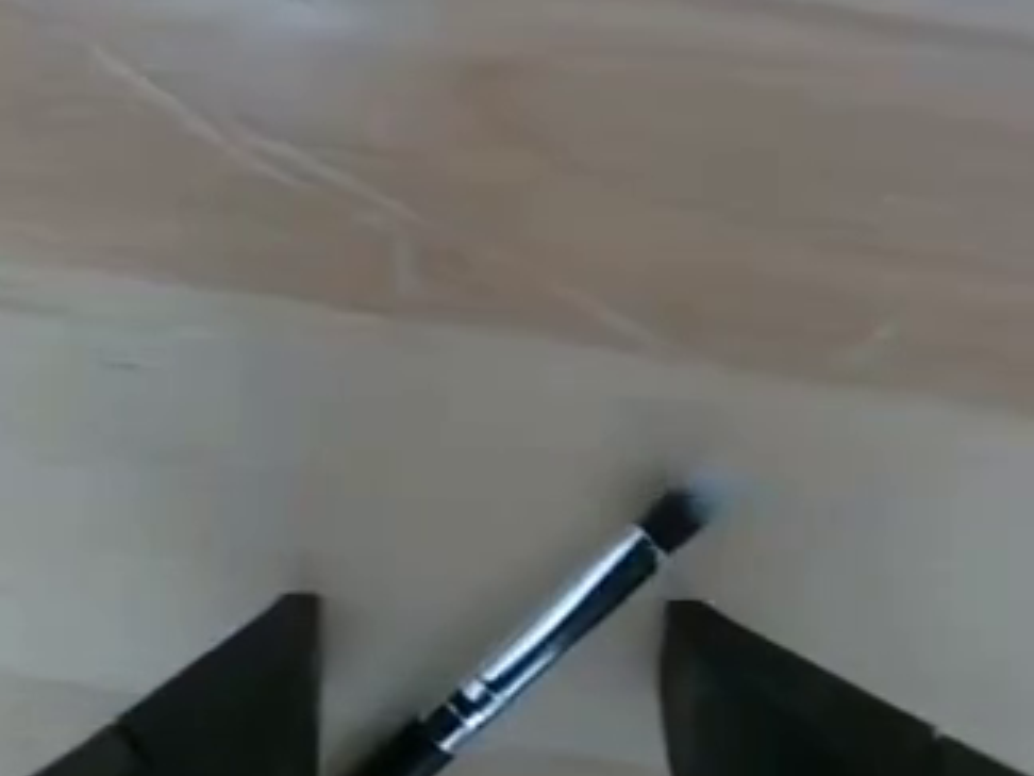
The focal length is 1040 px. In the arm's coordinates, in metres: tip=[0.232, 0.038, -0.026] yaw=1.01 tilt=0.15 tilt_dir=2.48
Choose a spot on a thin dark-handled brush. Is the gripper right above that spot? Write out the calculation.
Thin dark-handled brush: at (563, 621)
Where the gripper would land: (498, 643)
Gap right in the image ≈ 0.006 m
Gap up in the image ≈ 0.004 m
Image right, in the arm's axes = (cos(yaw), sin(yaw)) = (cos(1.01), sin(1.01)) = (0.532, 0.847)
Image up, in the arm's axes = (-sin(yaw), cos(yaw)) = (-0.847, 0.532)
Move = gap right × image right + gap up × image up = 0.006 × (0.532, 0.847) + 0.004 × (-0.847, 0.532) = (0.000, 0.007) m
Goal = tip + move = (0.232, 0.038) + (0.000, 0.007) = (0.232, 0.045) m
Length of the move = √(0.000² + 0.007²) = 0.007 m
Lined up (within 0.02 m)? 0.007 < 0.02, so yes
